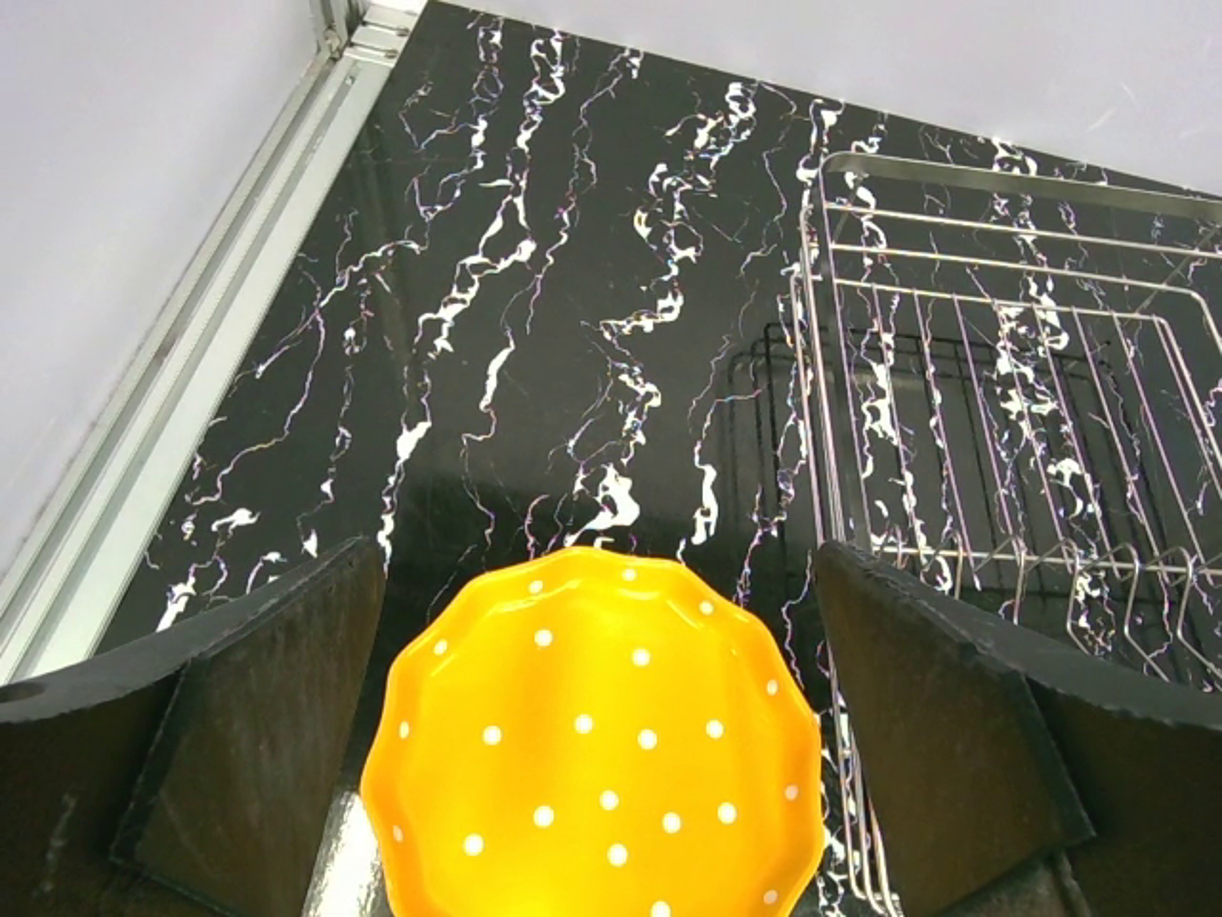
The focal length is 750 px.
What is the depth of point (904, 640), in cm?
10.7
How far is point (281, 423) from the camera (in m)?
0.428
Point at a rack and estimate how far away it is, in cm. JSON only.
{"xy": [1012, 377], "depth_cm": 51.8}
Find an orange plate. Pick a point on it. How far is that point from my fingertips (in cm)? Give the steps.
Where the fingertips would meet: pixel (604, 562), depth: about 14.9 cm
Orange plate: pixel (596, 746), depth: about 33.2 cm
Forward = object depth - fingertip depth = 33.2 - 14.9 = 18.3 cm
Right of the fingertips: about -0.6 cm
Down from the fingertips: about 10.6 cm
Distance = sqrt(forward^2 + right^2 + down^2) = sqrt(18.3^2 + (-0.6)^2 + 10.6^2) = 21.2 cm
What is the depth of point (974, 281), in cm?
55.4
